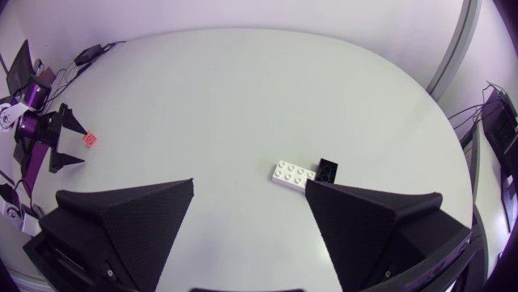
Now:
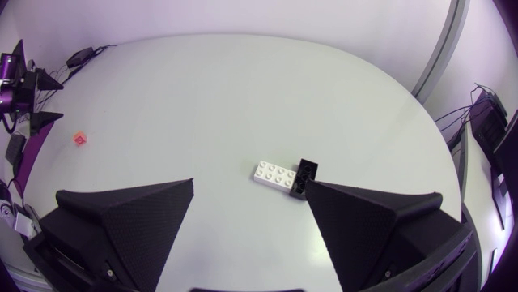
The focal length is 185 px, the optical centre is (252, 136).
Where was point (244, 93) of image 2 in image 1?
[259, 89]
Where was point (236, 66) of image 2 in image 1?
[250, 61]
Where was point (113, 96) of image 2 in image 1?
[123, 93]
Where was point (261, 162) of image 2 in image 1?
[280, 162]
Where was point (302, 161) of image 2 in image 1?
[321, 160]
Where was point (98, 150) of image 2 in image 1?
[108, 149]
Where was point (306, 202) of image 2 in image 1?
hidden
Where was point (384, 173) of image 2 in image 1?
[401, 173]
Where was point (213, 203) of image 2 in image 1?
[229, 204]
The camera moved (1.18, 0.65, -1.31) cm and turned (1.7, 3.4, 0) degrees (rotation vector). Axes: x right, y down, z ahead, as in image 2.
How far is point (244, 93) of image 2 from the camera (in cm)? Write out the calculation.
In image 1: (259, 89)
Lens distortion: small
With the camera's turn undone = (259, 89) rotated by (-1.7, -3.4, 0) degrees = (248, 95)
Shift in x = 248 - 244 = 4 px, too small to triangulate
Depth ≈ 43.2 cm
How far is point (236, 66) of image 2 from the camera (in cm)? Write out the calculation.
In image 1: (250, 61)
Lens distortion: small
With the camera's turn undone = (250, 61) rotated by (-1.7, -3.4, 0) degrees = (239, 67)
Shift in x = 239 - 236 = 3 px, too small to triangulate
Depth ≈ 50.6 cm
